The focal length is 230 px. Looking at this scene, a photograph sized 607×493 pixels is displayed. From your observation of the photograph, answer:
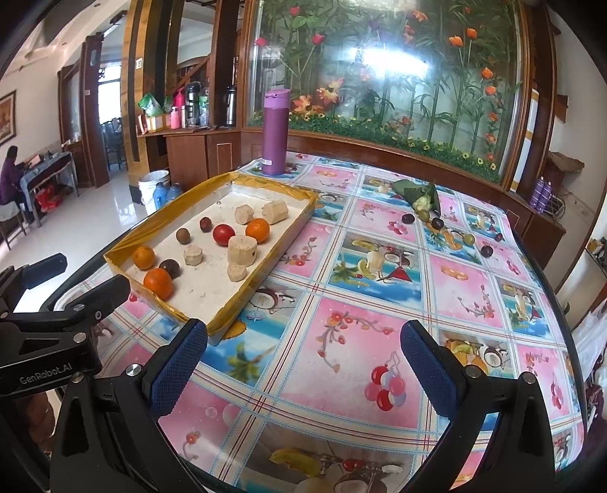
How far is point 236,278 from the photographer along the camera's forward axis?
261mm

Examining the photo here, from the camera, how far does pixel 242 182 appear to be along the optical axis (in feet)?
1.387

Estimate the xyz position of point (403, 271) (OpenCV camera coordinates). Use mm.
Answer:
(143, 26, 306)

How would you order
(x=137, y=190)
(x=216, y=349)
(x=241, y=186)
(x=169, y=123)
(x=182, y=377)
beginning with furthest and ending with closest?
(x=137, y=190)
(x=169, y=123)
(x=241, y=186)
(x=216, y=349)
(x=182, y=377)

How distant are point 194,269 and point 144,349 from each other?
12.5 centimetres

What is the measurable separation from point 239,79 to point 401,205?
1.379m

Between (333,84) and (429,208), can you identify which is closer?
(429,208)

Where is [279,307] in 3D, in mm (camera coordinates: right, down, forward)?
(-24, 57, 243)

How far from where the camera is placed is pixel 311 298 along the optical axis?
0.256 m

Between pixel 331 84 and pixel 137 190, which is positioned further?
pixel 137 190

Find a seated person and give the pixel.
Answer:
(11, 182)

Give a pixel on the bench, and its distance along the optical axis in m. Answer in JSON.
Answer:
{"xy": [342, 288], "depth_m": 0.273}

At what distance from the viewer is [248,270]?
28.0 cm

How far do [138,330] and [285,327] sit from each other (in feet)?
0.515

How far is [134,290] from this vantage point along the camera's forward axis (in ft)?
0.678

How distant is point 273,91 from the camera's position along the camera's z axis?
44.7 cm

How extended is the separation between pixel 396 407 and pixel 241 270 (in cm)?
21.5

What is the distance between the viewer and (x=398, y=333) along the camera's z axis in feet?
0.733

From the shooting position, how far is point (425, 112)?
1049 mm
